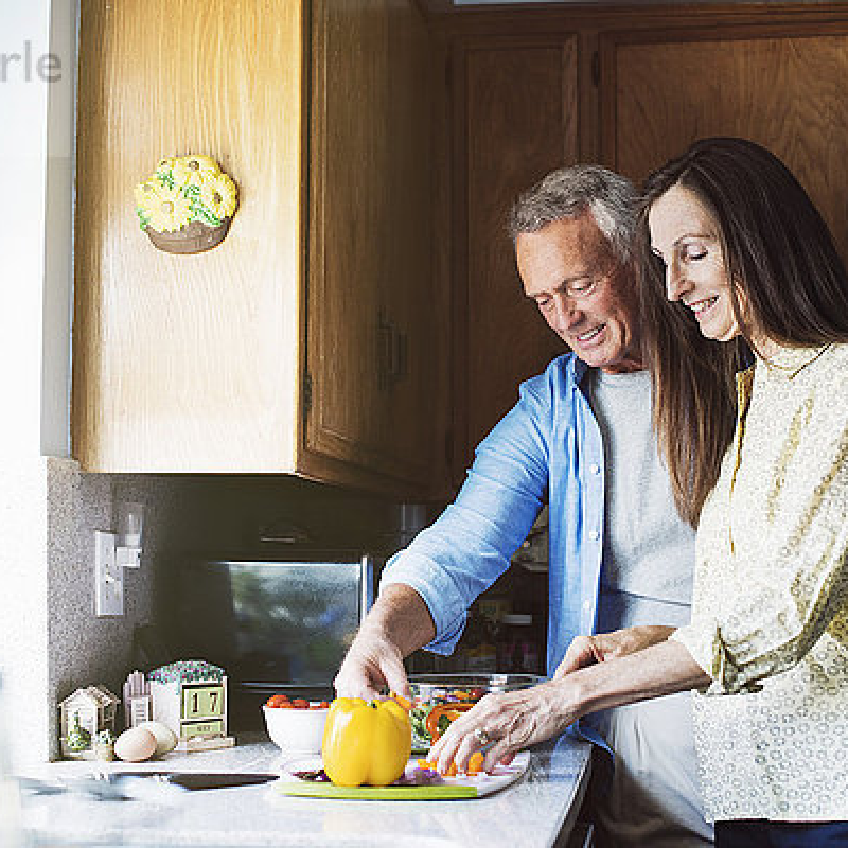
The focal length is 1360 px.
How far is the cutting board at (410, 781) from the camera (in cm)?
148.5
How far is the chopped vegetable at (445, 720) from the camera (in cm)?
174.4
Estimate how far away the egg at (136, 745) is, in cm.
172.7
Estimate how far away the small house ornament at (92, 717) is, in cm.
173.9
